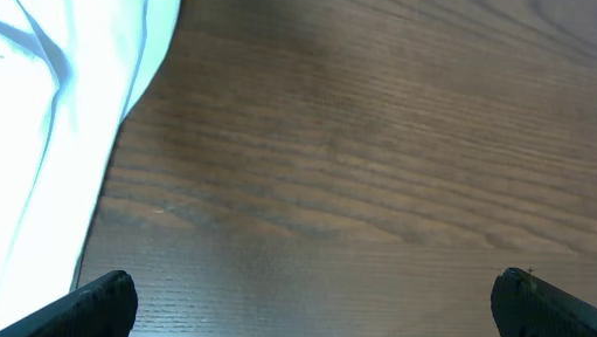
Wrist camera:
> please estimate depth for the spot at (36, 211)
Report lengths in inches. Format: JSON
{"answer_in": 8.8}
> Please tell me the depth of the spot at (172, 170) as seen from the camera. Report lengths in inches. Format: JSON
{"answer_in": 10.5}
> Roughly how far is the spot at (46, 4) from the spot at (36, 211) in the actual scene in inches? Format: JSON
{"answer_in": 4.8}
